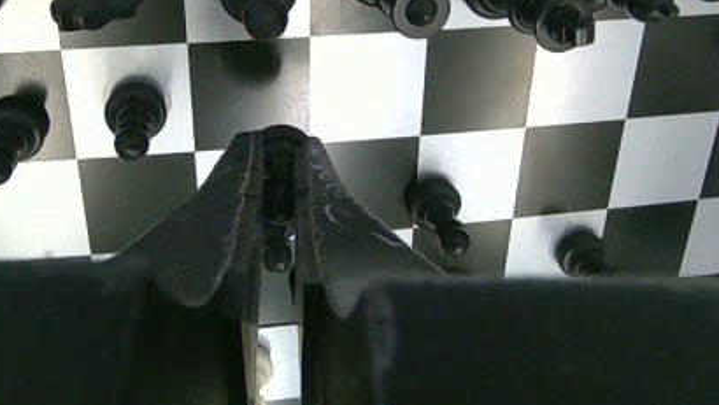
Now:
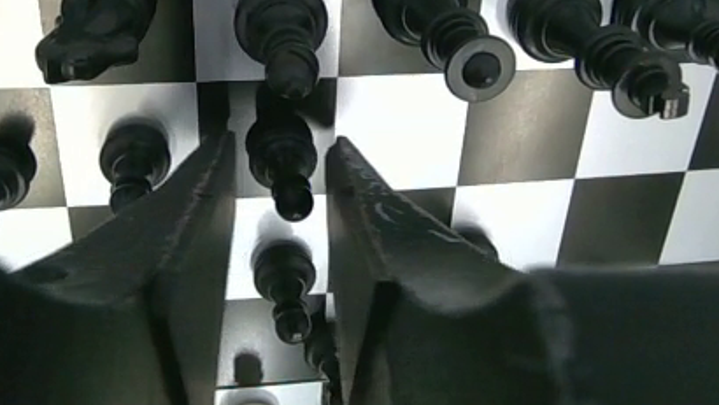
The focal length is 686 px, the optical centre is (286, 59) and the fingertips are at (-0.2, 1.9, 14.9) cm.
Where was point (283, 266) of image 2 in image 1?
[271, 206]
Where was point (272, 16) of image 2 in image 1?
out of view
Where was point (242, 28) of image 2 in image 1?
out of view
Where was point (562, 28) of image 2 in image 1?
out of view
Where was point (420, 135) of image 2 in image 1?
[384, 89]
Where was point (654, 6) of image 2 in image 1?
out of view
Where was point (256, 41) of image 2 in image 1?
[236, 0]
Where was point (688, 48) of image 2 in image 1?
out of view
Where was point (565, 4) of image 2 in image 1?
out of view
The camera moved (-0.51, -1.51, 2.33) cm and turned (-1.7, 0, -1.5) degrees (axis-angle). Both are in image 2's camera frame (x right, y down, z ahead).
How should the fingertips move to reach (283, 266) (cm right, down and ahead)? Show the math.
Same point in image 1: (271, 206)
Lens distortion: small
Without the rotation = (271, 206) rotated by (1.7, 0, 1.5) degrees = (268, 184)
Disparity in y = 184 - 266 = -82 px
Pixels from centre = 184 - 59 = 125 px
Depth = (focal length * move down - pixels from centre * move ahead) / disparity = (686 * (-1.51) - 125 * 2.33) / (-82) = (-1035.86 - 291.25) / (-82) = -1327.11 / (-82) = 16.2 cm
Right of the camera = (x - centre x) * depth / focal length = (283 - 286) * 16.2 / 686 = -0.1 cm
Down from the camera = (y - centre y) * depth / focal length = (266 - 59) * 16.2 / 686 = 4.9 cm
Offset = (right, down, depth) - fingertips = (-0.1, 4.9, 16.2) - (-0.2, 1.9, 14.9) = (0.1, 3.0, 1.3) cm
Between the fingers? no
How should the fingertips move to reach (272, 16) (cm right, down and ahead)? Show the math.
Same point in image 1: out of view, so can't triangulate
Depth ~ 13.4 cm
Right of the camera = (x - centre x) * depth / focal length = (272 - 286) * 13.4 / 686 = -0.3 cm
Down from the camera = (y - centre y) * depth / focal length = (16 - 59) * 13.4 / 686 = -0.8 cm
Offset = (right, down, depth) - fingertips = (-0.3, -0.8, 13.4) - (-0.2, 1.9, 14.9) = (-0.1, -2.7, -1.5) cm
Between the fingers? no
